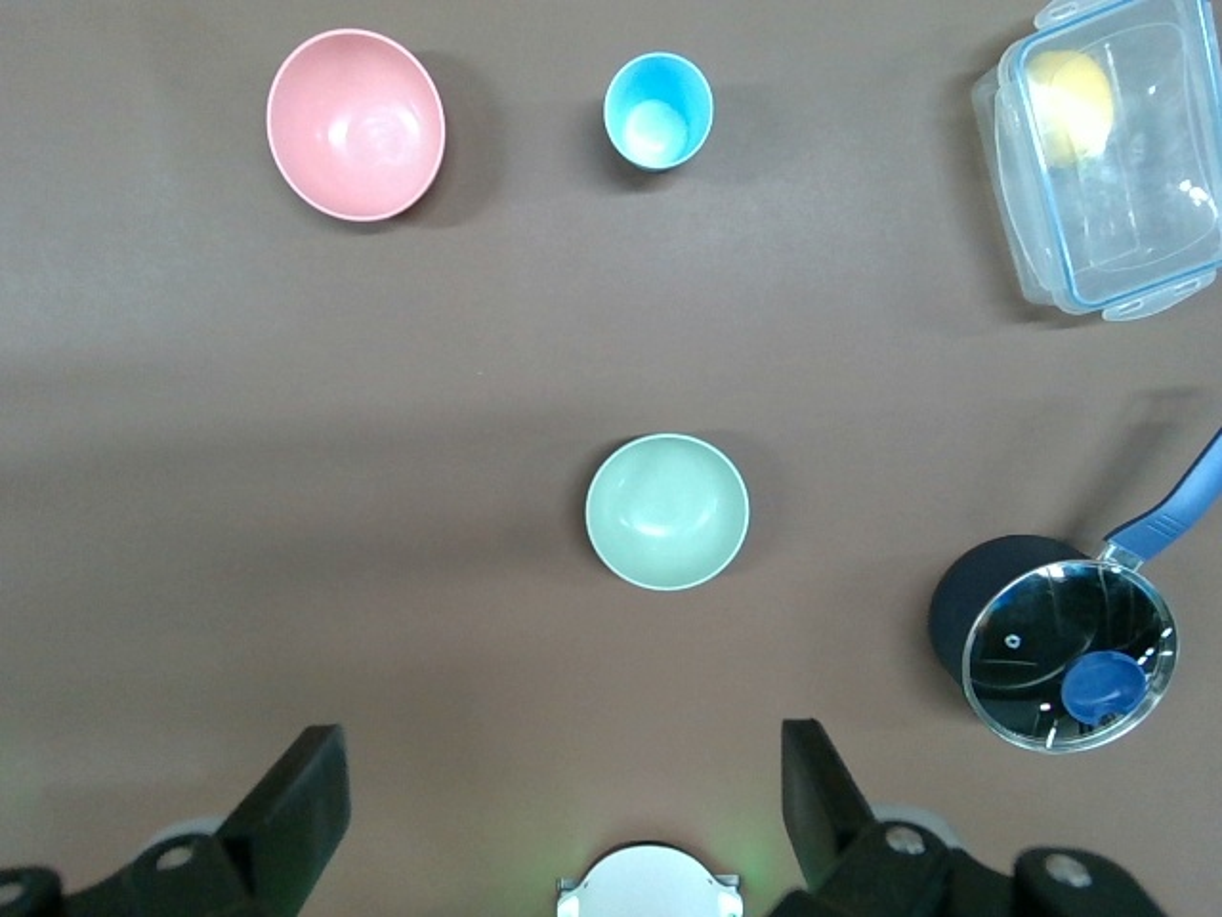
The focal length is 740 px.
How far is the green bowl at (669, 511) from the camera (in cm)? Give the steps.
True size ≈ 13.8 cm
Edge pixels: (587, 511), (747, 511)
Apparent size = 747 - 587 = 160 px
Depth = focal length · true size / apparent size = 740 · 13.8 / 160 = 63.8 cm
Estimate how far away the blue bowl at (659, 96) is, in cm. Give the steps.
True size ≈ 8.2 cm
Edge pixels: (604, 110), (713, 110)
Apparent size = 713 - 604 = 109 px
Depth = focal length · true size / apparent size = 740 · 8.2 / 109 = 55.7 cm
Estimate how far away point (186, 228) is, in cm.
62.2
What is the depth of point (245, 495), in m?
0.673
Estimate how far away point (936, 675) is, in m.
0.688
